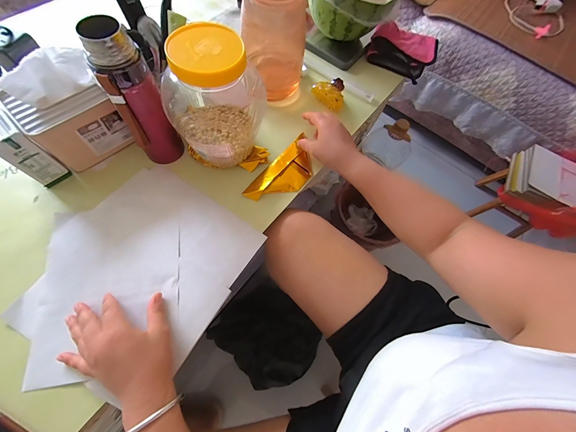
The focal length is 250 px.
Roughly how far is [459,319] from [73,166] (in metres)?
0.724

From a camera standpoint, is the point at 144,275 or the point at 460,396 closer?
the point at 460,396

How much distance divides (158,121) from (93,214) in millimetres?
181

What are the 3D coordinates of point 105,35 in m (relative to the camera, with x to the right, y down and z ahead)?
(-0.207, -0.205, 0.284)

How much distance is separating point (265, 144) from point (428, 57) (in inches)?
19.42

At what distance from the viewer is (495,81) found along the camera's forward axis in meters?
0.824

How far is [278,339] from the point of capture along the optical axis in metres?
0.644

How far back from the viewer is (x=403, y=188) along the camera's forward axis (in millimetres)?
395

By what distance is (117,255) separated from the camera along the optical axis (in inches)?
15.15

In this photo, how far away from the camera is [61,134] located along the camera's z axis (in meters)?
0.375

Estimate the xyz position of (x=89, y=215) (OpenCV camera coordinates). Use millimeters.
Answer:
(-317, 0, 400)

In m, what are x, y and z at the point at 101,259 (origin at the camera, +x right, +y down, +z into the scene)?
(-0.282, 0.066, 0.379)

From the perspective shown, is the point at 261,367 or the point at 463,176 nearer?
the point at 261,367

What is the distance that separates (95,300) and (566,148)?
1342 mm

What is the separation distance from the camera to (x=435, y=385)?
0.257 m

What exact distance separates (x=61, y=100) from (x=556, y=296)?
64.6 centimetres

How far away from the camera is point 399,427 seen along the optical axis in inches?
10.05

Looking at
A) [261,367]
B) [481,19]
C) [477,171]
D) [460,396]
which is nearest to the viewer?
[460,396]

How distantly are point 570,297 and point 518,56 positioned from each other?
950 mm

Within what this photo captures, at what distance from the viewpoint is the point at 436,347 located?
305mm

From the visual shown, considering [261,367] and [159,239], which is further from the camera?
[261,367]

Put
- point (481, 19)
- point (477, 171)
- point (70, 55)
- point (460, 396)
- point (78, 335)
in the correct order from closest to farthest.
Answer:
point (460, 396) → point (78, 335) → point (70, 55) → point (481, 19) → point (477, 171)

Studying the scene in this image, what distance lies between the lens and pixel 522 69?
795 millimetres
